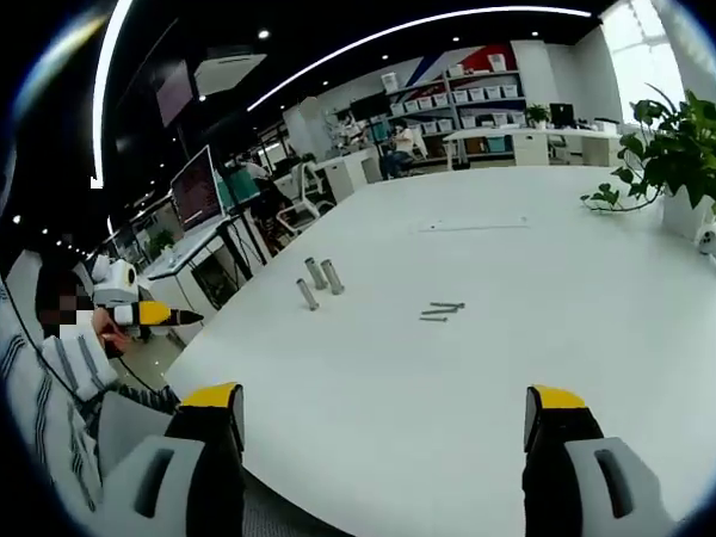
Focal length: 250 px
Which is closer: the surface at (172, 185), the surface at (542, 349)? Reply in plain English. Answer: From the camera's viewpoint, the closer of the surface at (172, 185) and the surface at (542, 349) is the surface at (542, 349).
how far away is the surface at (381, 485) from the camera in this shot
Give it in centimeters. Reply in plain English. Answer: The range from the camera to the surface at (381, 485) is 16.9 cm.
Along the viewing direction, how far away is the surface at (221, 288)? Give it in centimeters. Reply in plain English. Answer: The distance from the camera to the surface at (221, 288) is 237.2 cm.
